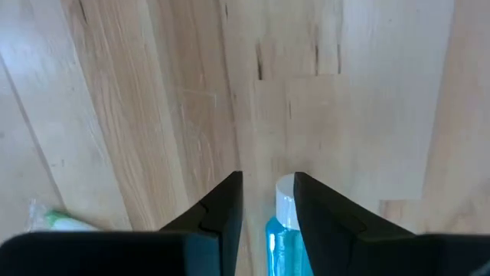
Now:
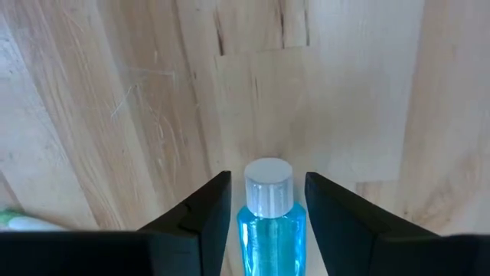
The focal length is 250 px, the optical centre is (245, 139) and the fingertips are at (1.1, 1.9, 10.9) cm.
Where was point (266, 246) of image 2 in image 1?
[291, 256]
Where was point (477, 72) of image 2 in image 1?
out of view
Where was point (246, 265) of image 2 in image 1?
[271, 273]
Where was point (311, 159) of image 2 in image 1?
[339, 177]
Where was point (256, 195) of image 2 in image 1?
[286, 208]
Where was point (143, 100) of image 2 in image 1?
[186, 117]
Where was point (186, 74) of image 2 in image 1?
[226, 95]
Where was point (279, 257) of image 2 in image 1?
[303, 267]
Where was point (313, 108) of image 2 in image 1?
[341, 130]
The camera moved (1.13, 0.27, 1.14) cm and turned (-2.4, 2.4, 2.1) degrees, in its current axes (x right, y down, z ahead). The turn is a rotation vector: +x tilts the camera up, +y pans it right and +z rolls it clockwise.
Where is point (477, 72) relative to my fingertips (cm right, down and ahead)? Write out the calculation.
Same point in image 1: out of view, so can't triangulate
Estimated depth ≈ 10.4 cm
Right of the camera = (x − centre x) × depth ÷ focal length = (477 − 245) × 10.4 ÷ 250 = 9.7 cm
Down from the camera = (y − centre y) × depth ÷ focal length = (72 − 139) × 10.4 ÷ 250 = -2.8 cm
Offset = (right, down, depth) − fingertips = (9.7, -2.8, 10.4) − (1.1, 1.9, 10.9) = (8.6, -4.7, -0.5) cm
Between the fingers? no
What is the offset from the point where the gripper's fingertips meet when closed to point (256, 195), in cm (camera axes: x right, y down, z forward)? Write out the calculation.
Same point in image 1: (286, 208)
Lens distortion: small
Without the rotation = (286, 208) rotated by (2.4, -2.4, -2.1) degrees = (277, 195)
Disparity in x = 277 − 256 = 21 px
Pixels from centre = 277 − 245 = 32 px
Depth = (focal length × move right − pixels from centre × move ahead) ÷ disparity = (250 × 1.13 − 32 × 1.14) ÷ 21 = (282.5 − 36.48) ÷ 21 = 246.02 ÷ 21 = 11.7 cm
Right of the camera = (x − centre x) × depth ÷ focal length = (256 − 245) × 11.7 ÷ 250 = 0.5 cm
Down from the camera = (y − centre y) × depth ÷ focal length = (195 − 139) × 11.7 ÷ 250 = 2.6 cm
Offset = (right, down, depth) − fingertips = (0.5, 2.6, 11.7) − (1.1, 1.9, 10.9) = (-0.6, 0.7, 0.8) cm
Between the fingers? maybe
